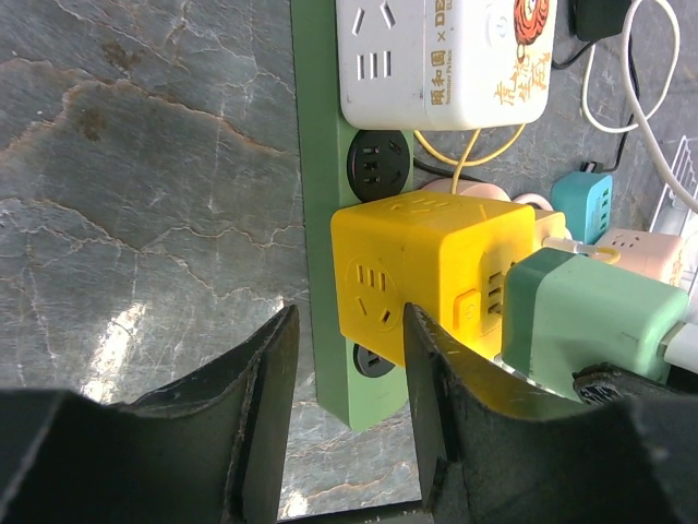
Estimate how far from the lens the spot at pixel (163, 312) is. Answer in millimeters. Estimated at 172 millimeters.
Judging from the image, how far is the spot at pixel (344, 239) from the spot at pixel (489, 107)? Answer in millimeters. Close to 70 millimeters.
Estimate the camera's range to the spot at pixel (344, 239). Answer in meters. About 0.168 meters from the camera.
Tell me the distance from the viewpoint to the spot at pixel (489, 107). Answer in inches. The depth is 5.2 inches.
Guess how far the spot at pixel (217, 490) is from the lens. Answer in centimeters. It's roughly 6.5 centimeters from the lens.
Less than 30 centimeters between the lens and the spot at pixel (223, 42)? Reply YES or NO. YES
